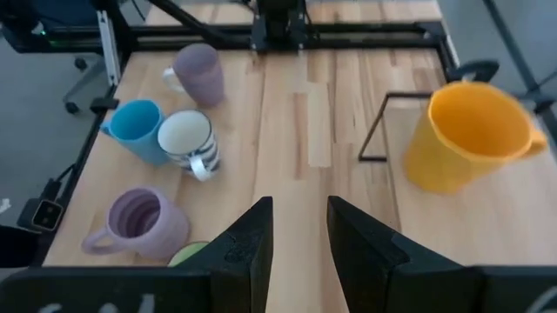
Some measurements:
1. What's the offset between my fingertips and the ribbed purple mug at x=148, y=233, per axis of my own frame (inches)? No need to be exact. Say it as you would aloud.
left: seven inches, down: six inches, forward: eight inches
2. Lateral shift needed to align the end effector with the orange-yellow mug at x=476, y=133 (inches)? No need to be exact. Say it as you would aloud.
right: eight inches
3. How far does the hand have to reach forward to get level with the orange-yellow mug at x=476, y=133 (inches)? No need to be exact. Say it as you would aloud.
eight inches
